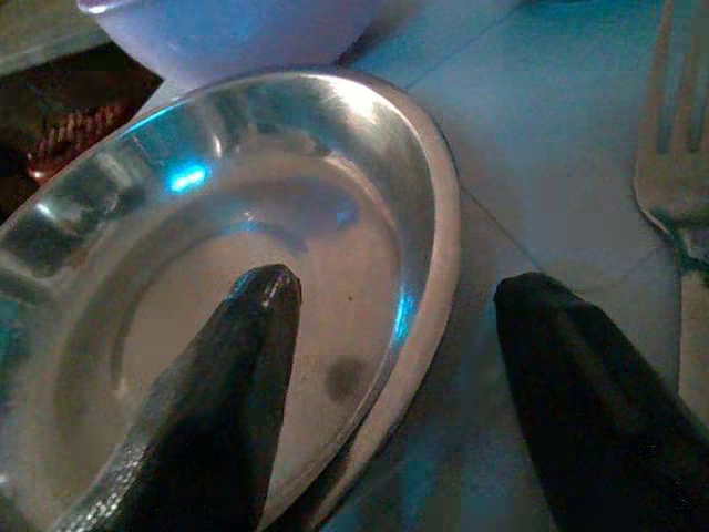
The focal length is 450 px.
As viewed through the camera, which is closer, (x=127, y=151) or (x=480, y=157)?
(x=480, y=157)

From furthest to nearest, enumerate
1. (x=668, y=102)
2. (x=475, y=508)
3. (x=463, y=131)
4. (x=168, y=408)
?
(x=463, y=131) > (x=668, y=102) > (x=475, y=508) > (x=168, y=408)

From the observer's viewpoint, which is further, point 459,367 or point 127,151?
point 127,151

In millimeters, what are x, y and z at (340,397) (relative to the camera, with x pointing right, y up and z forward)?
(-3, -32, 108)

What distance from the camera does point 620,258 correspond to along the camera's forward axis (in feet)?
0.333

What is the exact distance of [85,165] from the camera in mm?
173

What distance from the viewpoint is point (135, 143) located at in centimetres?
17.5

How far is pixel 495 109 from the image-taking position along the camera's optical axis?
0.145 meters

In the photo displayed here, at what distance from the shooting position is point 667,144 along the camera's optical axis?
0.108 metres

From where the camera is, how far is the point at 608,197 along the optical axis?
11.2 cm

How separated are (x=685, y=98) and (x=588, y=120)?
0.022m

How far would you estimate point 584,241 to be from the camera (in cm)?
10.7

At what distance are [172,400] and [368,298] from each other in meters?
0.069

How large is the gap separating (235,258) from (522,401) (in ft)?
0.359

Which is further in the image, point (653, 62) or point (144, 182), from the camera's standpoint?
point (144, 182)

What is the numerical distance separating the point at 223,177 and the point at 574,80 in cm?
12.8

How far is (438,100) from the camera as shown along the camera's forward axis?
6.27 inches

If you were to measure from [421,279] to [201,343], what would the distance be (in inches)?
2.07

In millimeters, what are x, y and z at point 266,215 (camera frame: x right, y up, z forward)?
(-32, 17, 164)

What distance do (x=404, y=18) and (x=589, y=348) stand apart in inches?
7.10

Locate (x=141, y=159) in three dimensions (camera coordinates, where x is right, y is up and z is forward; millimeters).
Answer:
(-85, 41, 178)

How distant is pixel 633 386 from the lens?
6.2 centimetres

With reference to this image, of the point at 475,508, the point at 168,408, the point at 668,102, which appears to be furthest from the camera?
the point at 668,102
